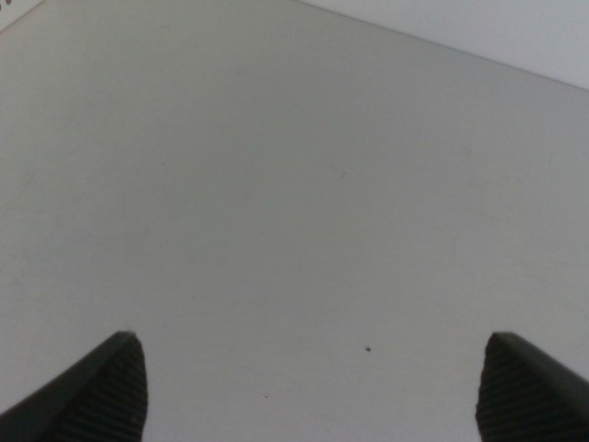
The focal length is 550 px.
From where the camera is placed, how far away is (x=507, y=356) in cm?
10.6

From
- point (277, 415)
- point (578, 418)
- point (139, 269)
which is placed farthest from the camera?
point (139, 269)

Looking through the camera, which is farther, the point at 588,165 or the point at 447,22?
the point at 447,22

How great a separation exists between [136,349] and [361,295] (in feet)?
0.890

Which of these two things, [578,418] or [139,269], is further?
[139,269]

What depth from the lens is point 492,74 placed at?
54.1cm

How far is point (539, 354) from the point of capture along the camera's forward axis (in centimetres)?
10.5

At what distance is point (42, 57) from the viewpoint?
1.835 feet

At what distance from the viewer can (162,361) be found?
335 mm

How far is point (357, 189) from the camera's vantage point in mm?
435

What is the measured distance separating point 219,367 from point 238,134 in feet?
0.722

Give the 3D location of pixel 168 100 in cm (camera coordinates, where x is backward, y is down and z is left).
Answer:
(-51.3, -11.2, 11.7)

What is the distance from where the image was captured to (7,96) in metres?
0.513

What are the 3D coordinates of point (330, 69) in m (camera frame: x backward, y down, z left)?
(-0.547, -0.149, -0.035)

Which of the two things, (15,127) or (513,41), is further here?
(513,41)

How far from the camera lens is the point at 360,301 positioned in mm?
366

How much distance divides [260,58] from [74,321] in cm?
32.7

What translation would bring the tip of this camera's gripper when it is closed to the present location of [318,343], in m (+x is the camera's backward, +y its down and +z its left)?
(-0.226, 0.043, -0.011)

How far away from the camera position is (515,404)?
0.338ft

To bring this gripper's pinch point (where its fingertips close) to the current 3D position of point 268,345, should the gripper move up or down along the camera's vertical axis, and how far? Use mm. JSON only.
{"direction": "down", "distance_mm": 45}

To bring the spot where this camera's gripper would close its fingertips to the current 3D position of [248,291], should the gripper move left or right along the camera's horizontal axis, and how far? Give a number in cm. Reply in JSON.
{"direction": "left", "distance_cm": 3.5}

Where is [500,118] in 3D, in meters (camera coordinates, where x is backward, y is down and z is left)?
(-0.496, -0.090, -0.181)

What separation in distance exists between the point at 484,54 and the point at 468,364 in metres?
0.341

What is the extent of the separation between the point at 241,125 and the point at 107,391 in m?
0.409

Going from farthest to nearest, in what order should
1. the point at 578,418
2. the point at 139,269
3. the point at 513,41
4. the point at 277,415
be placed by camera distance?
the point at 513,41 → the point at 139,269 → the point at 277,415 → the point at 578,418

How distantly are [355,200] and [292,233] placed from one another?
59 millimetres

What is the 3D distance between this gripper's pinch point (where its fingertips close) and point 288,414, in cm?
21.0
